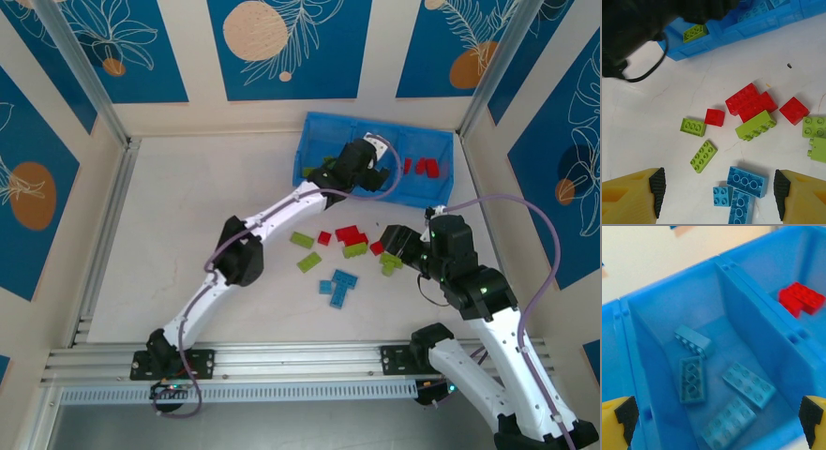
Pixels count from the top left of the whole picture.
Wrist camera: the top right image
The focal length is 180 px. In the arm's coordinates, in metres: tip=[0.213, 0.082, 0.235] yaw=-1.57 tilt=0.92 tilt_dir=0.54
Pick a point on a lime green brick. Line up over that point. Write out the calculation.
Lime green brick: at (695, 31)
Going straight down, the gripper lands at: (802, 169)
Gap right in the image ~ -0.204 m
Gap up in the image ~ 0.322 m
Image right, in the arm's axes = (cos(yaw), sin(yaw)) = (cos(-1.57), sin(-1.57)) = (0.001, -1.000)
Image up, in the arm's axes = (-sin(yaw), cos(yaw)) = (1.000, 0.001)
Move = gap right * image right + gap up * image up = -0.204 * (0.001, -1.000) + 0.322 * (1.000, 0.001) = (0.322, 0.204) m
New position = tip + move = (0.213, 0.082) + (0.322, 0.204) = (0.535, 0.286) m
Distance to move = sqrt(0.322**2 + 0.204**2) = 0.381 m
Lined up before moving (within 0.02 m)? 0.381 >= 0.02, so no
